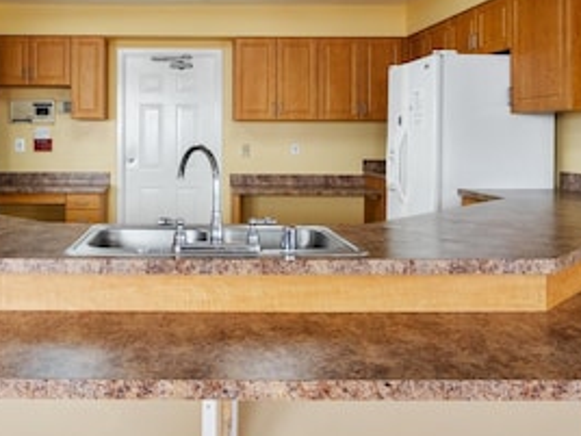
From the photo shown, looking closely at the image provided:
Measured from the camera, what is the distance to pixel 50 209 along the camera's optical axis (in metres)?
6.17

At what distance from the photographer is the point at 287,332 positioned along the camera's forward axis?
5.39 ft

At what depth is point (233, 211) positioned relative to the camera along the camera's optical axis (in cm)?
609

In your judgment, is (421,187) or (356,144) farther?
(356,144)

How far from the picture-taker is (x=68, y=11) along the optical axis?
5.54 m

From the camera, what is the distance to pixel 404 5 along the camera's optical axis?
5929 mm

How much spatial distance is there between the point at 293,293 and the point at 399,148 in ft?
10.2

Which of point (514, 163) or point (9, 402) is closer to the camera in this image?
point (9, 402)

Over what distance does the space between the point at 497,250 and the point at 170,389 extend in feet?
3.50

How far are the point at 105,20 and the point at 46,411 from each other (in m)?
4.52

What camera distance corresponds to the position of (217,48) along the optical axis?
6.02 meters

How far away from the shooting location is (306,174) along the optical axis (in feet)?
20.4

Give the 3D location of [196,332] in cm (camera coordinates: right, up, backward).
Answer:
(-23, -27, -160)

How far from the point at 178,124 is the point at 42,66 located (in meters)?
1.29

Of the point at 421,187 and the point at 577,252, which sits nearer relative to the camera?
the point at 577,252

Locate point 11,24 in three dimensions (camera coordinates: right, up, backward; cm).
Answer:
(-238, 164, -546)

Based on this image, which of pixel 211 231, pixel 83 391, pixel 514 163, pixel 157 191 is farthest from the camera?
pixel 157 191

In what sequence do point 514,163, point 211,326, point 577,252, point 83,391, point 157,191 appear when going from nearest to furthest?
1. point 83,391
2. point 211,326
3. point 577,252
4. point 514,163
5. point 157,191

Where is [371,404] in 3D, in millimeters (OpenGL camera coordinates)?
(201, -484, -1890)

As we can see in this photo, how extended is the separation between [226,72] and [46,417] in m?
4.68

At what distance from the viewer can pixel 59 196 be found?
5.78m

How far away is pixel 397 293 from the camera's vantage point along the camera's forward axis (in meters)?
1.87

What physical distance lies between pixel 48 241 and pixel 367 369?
1068mm
